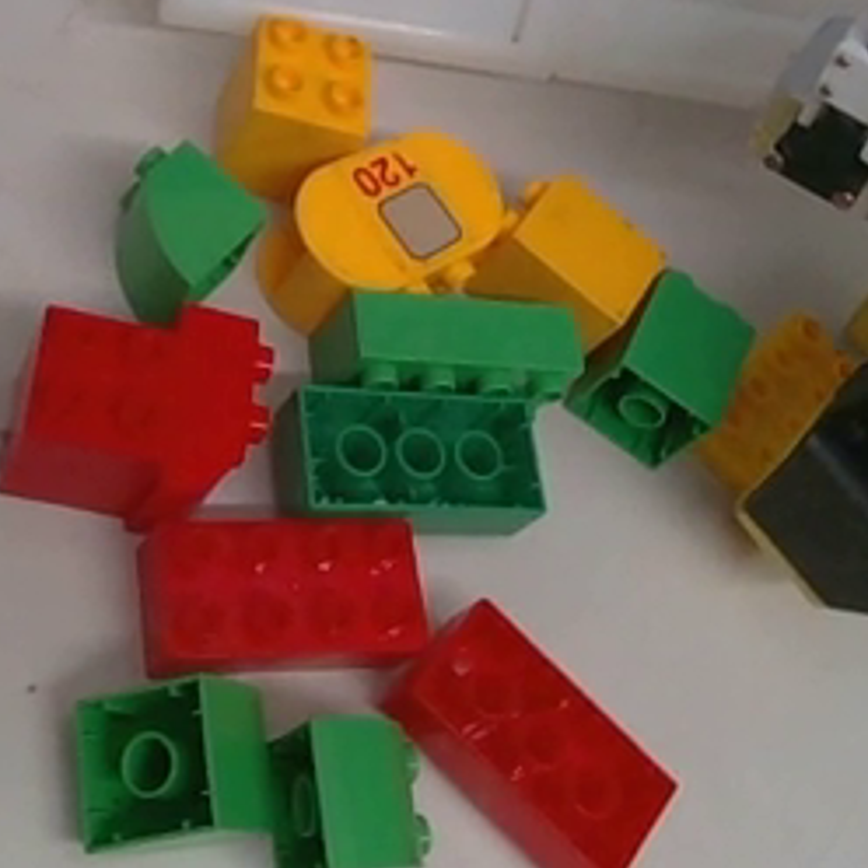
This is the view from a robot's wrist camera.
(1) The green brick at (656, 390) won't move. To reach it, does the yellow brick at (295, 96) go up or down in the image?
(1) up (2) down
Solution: 2
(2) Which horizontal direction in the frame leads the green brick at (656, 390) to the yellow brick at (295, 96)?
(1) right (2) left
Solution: 2
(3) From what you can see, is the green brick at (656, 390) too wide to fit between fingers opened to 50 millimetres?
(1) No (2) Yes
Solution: 1
